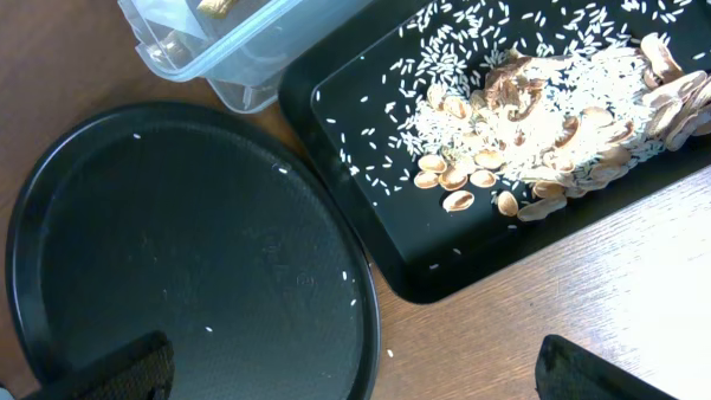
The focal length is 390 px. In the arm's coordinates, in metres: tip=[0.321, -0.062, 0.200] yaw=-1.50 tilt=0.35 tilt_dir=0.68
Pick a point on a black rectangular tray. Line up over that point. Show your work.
Black rectangular tray: at (415, 237)
Where the gripper would land: (409, 222)
Gap right in the picture: about 0.005 m
Gap up in the picture: about -0.011 m
Picture right, in the arm's axes = (cos(yaw), sin(yaw)) = (cos(-1.50), sin(-1.50)) = (0.071, -0.997)
Picture up, in the arm's axes = (-sin(yaw), cos(yaw)) = (0.997, 0.071)
Move = gap right * picture right + gap up * picture up = 0.005 * (0.071, -0.997) + (-0.011) * (0.997, 0.071) = (-0.011, -0.006) m
Target = tip + move = (0.321, -0.062) + (-0.011, -0.006) = (0.310, -0.068) m
Length of the move = sqrt((-0.011)^2 + (-0.006)^2) = 0.013 m
Already lined up (within 0.02 m)? 0.013 < 0.02, so yes
